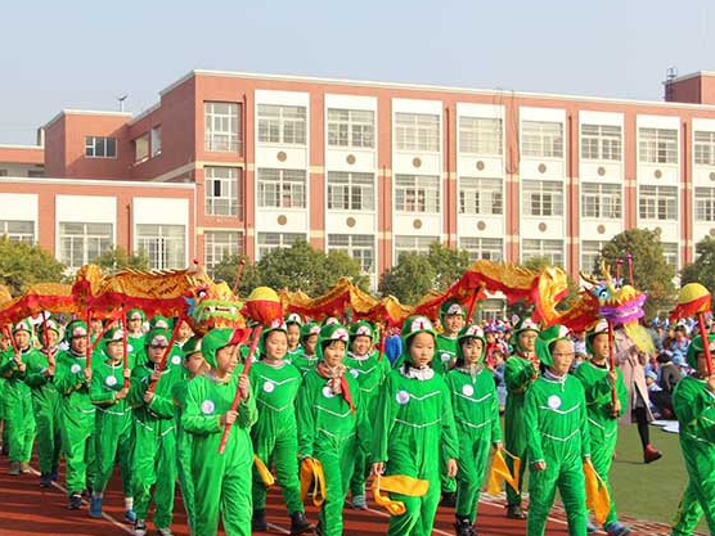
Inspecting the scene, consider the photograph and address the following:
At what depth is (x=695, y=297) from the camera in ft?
27.7

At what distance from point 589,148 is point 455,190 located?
762 cm

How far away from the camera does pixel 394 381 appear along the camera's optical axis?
25.9ft

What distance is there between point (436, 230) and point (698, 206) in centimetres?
1499

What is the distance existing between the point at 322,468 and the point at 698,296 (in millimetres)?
3056

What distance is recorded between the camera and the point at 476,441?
30.4 ft

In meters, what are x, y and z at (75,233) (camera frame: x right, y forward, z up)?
(-12.51, 50.27, 1.55)

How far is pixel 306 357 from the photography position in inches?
420

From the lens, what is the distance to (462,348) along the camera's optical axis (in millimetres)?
9134

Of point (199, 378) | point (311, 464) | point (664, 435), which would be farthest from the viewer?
point (664, 435)

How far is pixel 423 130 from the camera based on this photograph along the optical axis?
5443cm

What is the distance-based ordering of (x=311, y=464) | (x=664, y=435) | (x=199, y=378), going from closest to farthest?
1. (x=199, y=378)
2. (x=311, y=464)
3. (x=664, y=435)

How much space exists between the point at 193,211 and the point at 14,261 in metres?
12.6

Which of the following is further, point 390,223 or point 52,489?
point 390,223

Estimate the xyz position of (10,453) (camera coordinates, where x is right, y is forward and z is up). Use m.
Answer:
(-3.98, 12.91, -2.13)

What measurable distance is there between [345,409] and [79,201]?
43478mm

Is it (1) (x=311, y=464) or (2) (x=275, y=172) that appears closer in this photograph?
(1) (x=311, y=464)

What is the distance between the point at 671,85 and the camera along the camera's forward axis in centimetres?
6796

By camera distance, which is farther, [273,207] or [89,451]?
[273,207]

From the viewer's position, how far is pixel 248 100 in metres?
51.7

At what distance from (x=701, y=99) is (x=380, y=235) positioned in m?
22.9

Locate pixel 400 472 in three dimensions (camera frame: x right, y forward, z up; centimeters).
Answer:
(29, 759, -136)

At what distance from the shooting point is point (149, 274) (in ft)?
31.5
